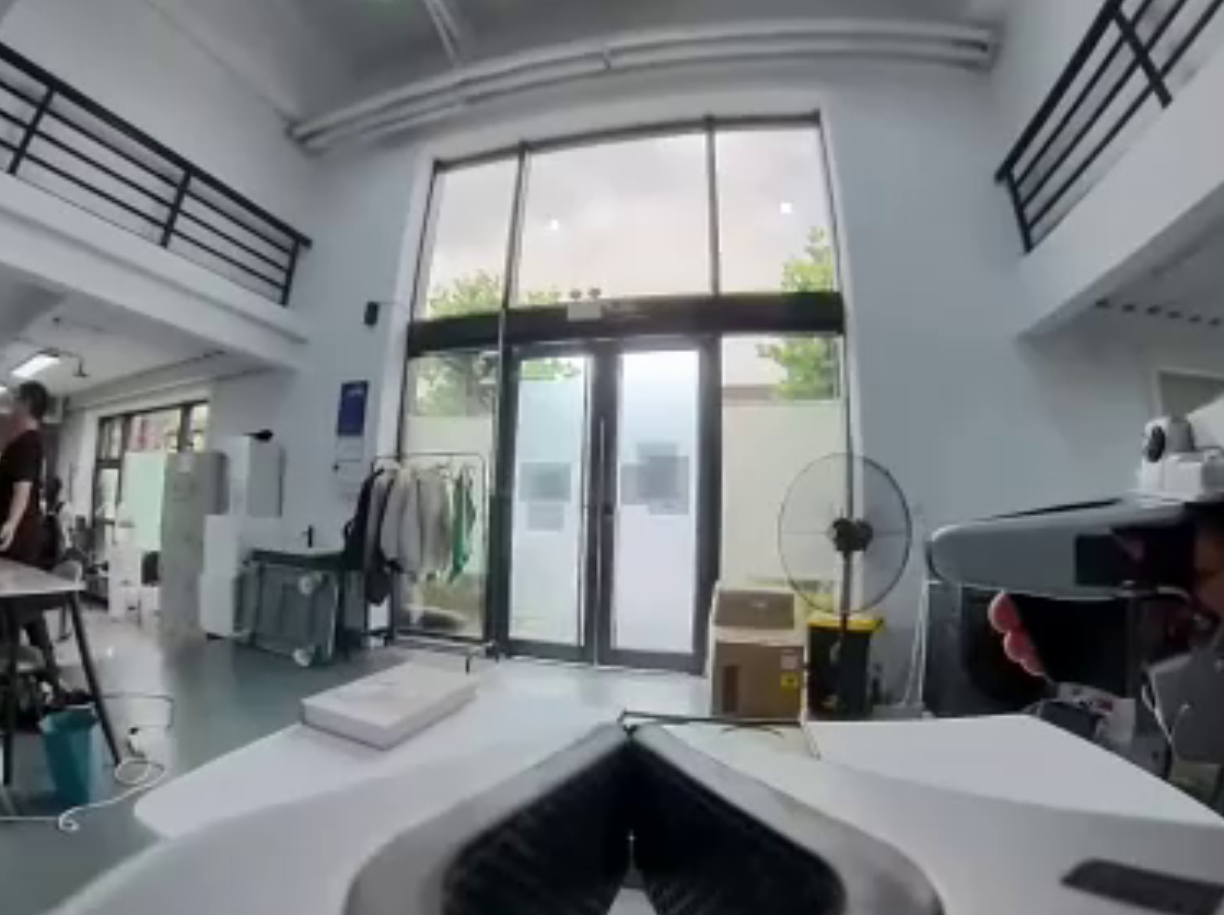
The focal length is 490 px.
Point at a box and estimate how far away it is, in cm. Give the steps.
Position in the image: (759, 644)
Opposite edges: (710, 652), (802, 652)
Apparent size = 802 - 710 = 92 px
Real size ≈ 50.3 cm
Distance from the camera = focal length · real size / apparent size = 490 · 50.3 / 92 = 267.9 cm
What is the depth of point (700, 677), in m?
3.39
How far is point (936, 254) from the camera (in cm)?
305.7
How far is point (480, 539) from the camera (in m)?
3.82
